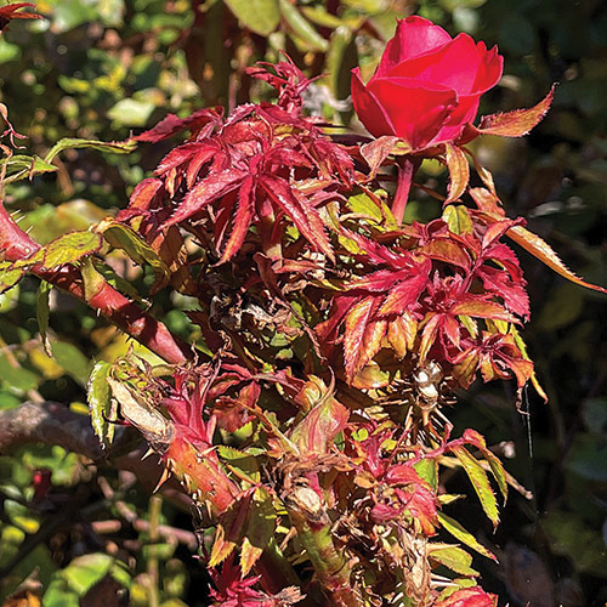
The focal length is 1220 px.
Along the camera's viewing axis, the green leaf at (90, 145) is 463 millimeters out.
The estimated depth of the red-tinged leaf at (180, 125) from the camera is 460 millimeters.
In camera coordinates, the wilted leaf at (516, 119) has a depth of 444 millimeters.
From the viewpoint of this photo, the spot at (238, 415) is 426 millimeters away.
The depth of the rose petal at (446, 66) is 434 millimeters.
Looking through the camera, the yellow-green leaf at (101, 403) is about 404 millimeters away.
